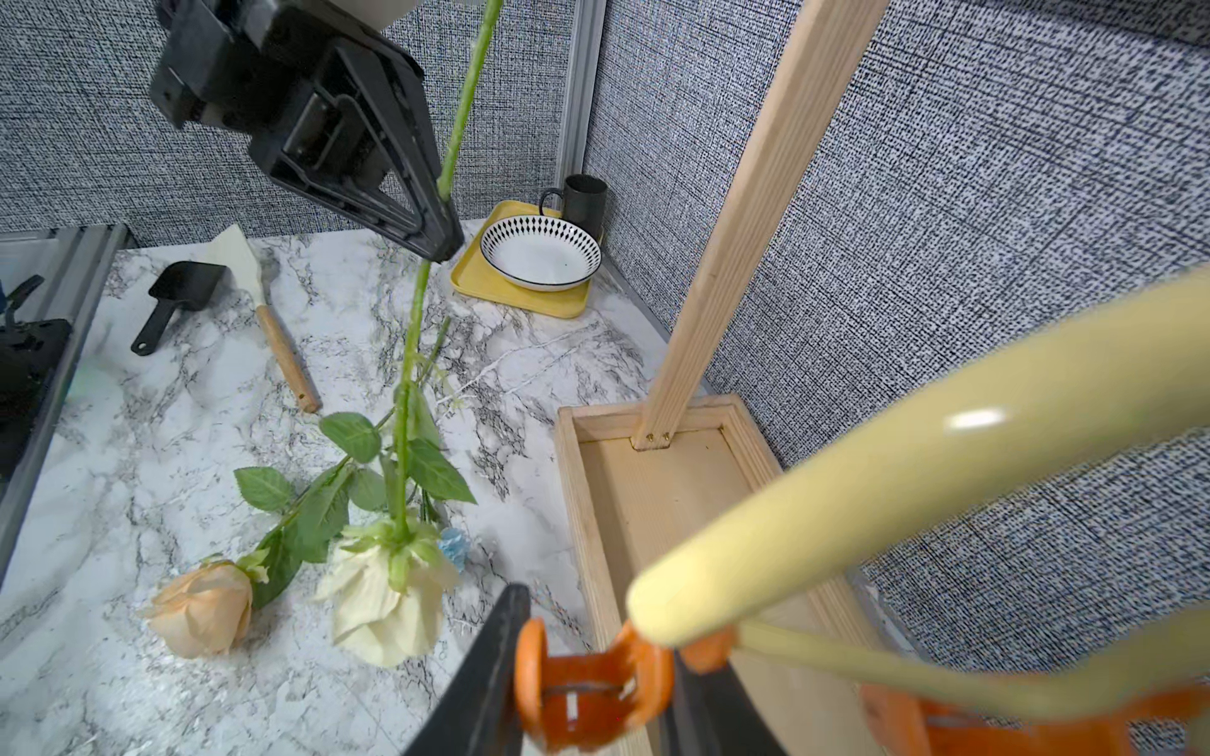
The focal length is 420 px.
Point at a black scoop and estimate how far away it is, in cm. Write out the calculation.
Pixel: (174, 295)
Edges: (136, 353), (203, 262)
Apparent size = √((203 − 136)² + (353 − 262)²) = 113 px
True size ≈ 14.3 cm
Depth = focal length × true size ÷ apparent size = 420 × 14.3 ÷ 113 = 53.2 cm
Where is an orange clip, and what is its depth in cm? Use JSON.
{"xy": [592, 688], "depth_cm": 8.1}
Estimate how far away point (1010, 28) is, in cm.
30.6
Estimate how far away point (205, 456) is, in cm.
43.1
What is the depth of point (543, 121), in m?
0.806
